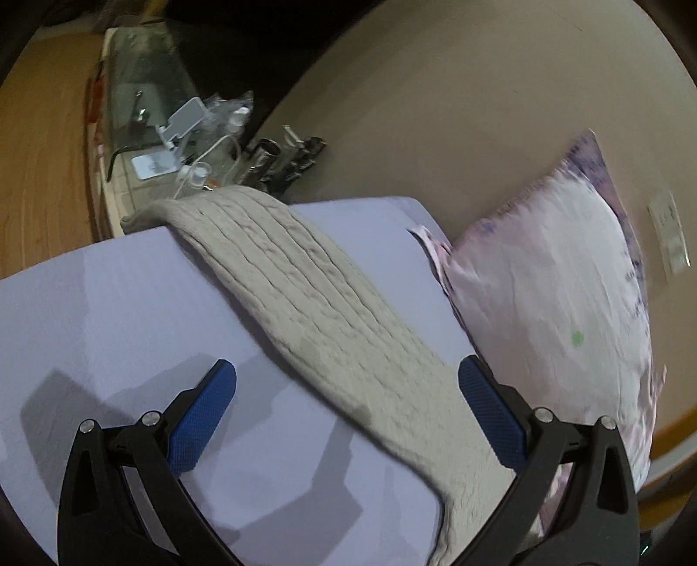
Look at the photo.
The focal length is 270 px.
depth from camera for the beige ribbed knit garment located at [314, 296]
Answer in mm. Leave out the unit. 156
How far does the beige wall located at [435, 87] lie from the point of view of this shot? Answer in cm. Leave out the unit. 38.3
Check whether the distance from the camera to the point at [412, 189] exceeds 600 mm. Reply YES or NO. NO
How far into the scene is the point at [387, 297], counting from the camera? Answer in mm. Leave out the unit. 231
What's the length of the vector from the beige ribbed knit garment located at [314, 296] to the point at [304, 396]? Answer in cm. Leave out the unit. 5.7
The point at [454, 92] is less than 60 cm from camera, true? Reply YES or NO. YES
